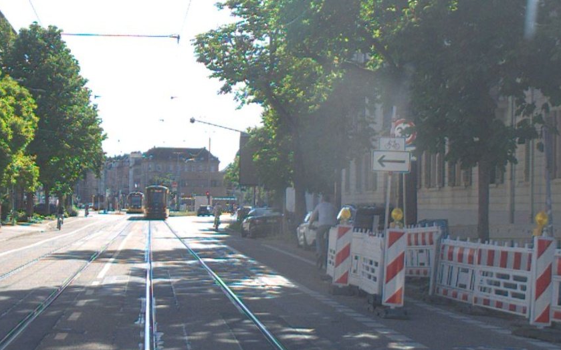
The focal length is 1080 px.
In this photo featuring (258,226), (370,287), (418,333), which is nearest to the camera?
(418,333)

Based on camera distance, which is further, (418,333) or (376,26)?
(376,26)

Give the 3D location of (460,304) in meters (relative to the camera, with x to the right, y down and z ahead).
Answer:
(2.92, 2.03, 17.93)

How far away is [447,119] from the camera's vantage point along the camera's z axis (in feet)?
69.1

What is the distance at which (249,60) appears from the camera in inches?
1634

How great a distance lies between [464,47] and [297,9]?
17.1 feet

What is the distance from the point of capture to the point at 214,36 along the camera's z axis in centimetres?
4373

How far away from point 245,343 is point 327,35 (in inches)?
586

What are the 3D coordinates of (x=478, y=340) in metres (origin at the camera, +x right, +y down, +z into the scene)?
(2.30, 1.85, 12.84)

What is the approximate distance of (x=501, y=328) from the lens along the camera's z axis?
14.5 meters

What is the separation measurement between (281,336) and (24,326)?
3295 mm

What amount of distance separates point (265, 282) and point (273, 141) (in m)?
30.1

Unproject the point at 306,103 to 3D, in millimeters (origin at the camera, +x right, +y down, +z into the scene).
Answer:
(1016, -2727, 43701)

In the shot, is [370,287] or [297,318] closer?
[297,318]

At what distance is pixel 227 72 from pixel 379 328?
31.5 m

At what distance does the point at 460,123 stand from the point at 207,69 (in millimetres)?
24117

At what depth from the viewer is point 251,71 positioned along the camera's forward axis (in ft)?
137

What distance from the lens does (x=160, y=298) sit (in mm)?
17231

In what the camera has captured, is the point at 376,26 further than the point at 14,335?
Yes

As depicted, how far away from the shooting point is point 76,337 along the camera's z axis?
1201cm

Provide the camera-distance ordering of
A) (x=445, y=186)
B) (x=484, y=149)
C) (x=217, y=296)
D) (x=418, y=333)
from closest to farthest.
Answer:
(x=418, y=333), (x=217, y=296), (x=484, y=149), (x=445, y=186)

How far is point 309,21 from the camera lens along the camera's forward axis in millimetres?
25304

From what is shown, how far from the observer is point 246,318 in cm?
1455
